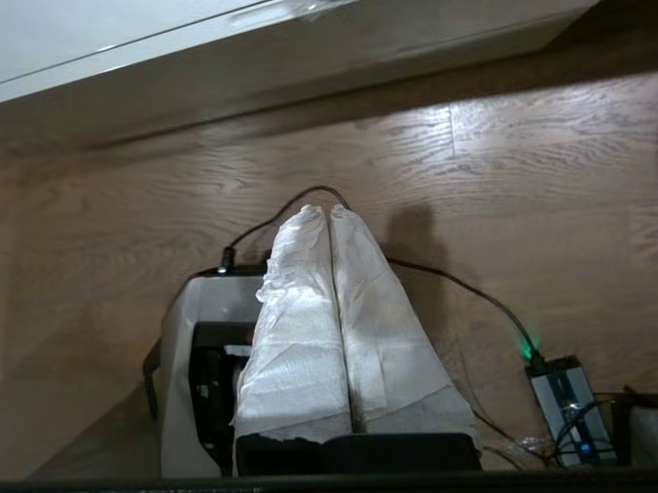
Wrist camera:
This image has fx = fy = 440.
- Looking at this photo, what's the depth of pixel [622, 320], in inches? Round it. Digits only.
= 37
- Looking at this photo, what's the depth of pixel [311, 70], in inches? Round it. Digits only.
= 25
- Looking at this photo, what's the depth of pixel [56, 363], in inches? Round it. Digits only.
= 52
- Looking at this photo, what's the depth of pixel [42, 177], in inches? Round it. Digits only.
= 47
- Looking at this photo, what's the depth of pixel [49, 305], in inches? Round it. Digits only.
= 50
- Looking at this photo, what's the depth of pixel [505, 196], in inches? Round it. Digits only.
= 37
